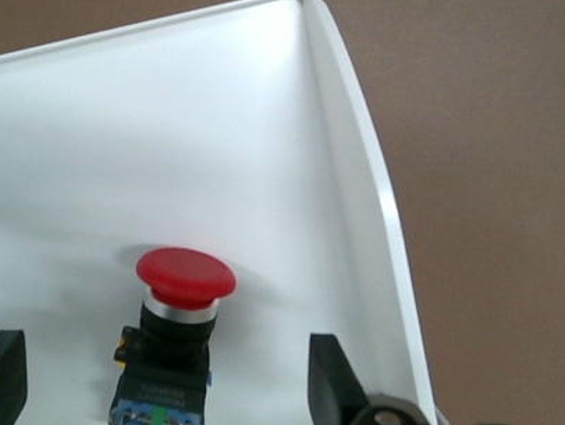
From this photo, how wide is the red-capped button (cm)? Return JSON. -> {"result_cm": 3.8}
